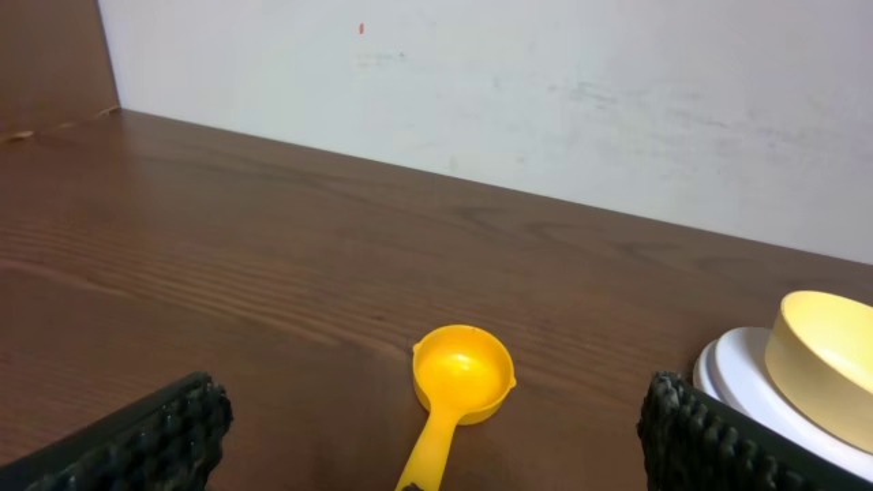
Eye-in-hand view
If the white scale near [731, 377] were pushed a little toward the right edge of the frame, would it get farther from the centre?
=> Yes.
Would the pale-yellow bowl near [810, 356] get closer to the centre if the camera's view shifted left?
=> No.
